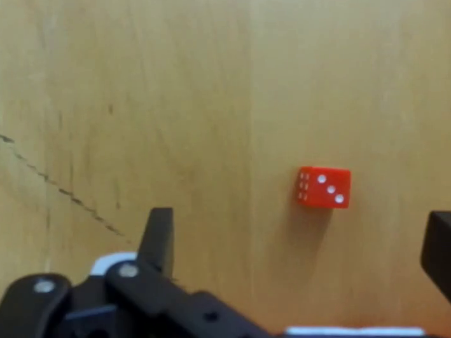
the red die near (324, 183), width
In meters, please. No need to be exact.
0.02m
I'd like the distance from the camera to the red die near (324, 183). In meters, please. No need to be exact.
0.18m
